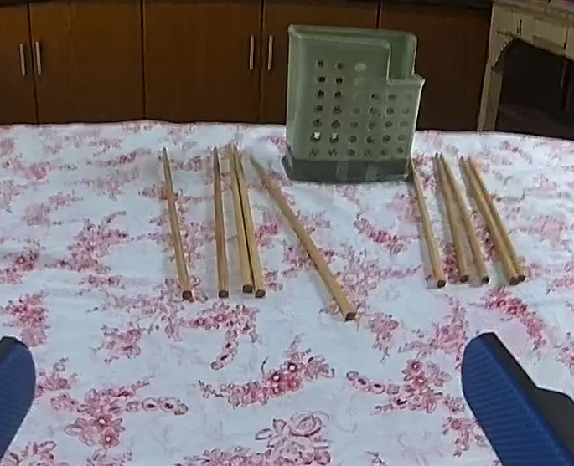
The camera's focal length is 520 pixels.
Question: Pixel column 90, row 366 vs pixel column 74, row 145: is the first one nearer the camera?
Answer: yes

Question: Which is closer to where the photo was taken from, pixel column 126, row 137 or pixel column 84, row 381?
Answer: pixel column 84, row 381

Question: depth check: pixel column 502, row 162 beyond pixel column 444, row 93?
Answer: no

